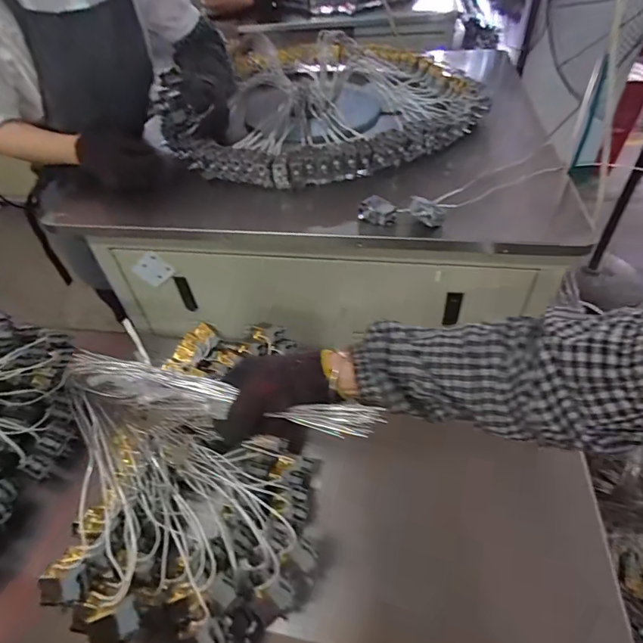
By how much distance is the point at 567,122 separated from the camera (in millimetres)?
1637

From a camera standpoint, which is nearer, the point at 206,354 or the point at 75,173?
the point at 206,354

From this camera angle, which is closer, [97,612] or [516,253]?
[97,612]

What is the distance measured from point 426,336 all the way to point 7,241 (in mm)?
2035

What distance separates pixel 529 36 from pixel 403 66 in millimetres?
834

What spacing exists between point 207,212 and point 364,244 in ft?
0.894

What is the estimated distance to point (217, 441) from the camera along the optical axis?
1.891 ft

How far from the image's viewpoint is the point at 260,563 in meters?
0.569

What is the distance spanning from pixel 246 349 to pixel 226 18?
1.649 m

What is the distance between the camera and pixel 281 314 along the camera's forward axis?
85.2 cm

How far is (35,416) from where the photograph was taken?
0.761 m

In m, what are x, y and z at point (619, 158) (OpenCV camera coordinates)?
(1.564, -0.854, 2.219)

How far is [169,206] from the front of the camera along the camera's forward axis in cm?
72.8

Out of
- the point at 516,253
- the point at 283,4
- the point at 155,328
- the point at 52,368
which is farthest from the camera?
the point at 283,4

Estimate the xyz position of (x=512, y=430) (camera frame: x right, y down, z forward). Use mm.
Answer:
(162, 92, 359)

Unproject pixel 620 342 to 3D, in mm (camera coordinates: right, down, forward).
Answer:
(196, 14, 277)

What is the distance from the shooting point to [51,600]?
0.482 metres

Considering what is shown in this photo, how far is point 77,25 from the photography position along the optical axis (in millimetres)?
713

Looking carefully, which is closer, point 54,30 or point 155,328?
point 54,30

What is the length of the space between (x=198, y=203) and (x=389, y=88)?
0.521 m

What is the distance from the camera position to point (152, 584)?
1.776ft

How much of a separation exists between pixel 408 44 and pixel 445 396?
166.5cm

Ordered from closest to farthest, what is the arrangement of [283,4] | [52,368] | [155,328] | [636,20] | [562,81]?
[52,368] → [155,328] → [636,20] → [562,81] → [283,4]
